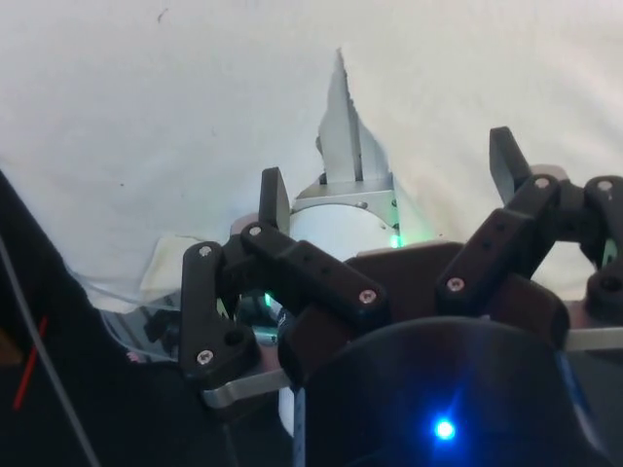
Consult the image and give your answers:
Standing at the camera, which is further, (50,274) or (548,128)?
(50,274)

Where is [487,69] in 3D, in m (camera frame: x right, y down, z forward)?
(0.160, -0.161, 0.548)

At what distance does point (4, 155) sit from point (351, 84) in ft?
1.222

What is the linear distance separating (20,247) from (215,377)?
3.611 ft

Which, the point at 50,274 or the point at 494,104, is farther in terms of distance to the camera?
the point at 50,274

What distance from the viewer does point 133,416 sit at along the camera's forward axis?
3.111 ft

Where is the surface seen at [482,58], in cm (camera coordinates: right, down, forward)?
(15.3, -16.8, 54.0)

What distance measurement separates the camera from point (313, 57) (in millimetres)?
538

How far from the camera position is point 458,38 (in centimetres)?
52.5

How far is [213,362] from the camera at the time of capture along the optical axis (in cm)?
14.1

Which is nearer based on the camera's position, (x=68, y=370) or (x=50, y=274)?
(x=68, y=370)

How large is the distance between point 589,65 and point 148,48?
15.71 inches

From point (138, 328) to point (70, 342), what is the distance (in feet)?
0.766

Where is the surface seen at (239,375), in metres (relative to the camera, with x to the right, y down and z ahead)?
(-0.018, 0.032, 0.145)

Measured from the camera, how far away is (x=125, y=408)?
37.67 inches

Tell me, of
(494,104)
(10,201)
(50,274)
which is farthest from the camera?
(50,274)

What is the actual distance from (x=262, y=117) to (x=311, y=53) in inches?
3.35

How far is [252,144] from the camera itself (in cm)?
61.2

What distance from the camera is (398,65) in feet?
1.787

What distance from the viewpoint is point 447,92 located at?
1.858ft

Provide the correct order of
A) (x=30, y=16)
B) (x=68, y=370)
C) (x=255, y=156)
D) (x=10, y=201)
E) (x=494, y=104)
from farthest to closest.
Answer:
(x=68, y=370) → (x=10, y=201) → (x=255, y=156) → (x=494, y=104) → (x=30, y=16)

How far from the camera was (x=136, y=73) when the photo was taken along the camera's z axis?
0.552 meters

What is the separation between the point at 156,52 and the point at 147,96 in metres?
0.051
